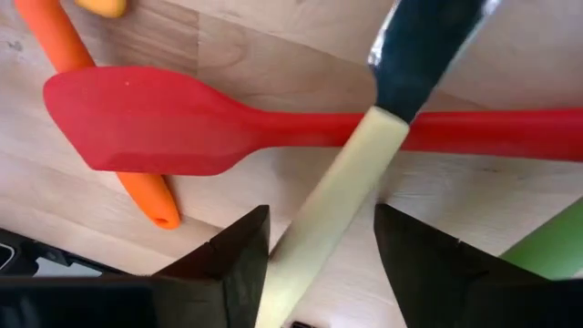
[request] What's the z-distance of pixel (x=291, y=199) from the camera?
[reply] 12.0 cm
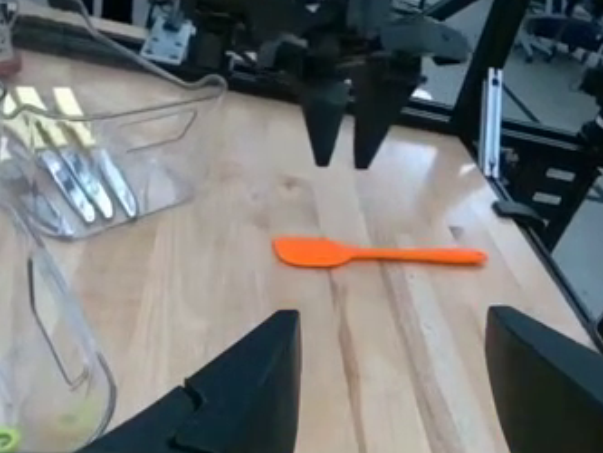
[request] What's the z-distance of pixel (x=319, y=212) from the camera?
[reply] 55.2 cm
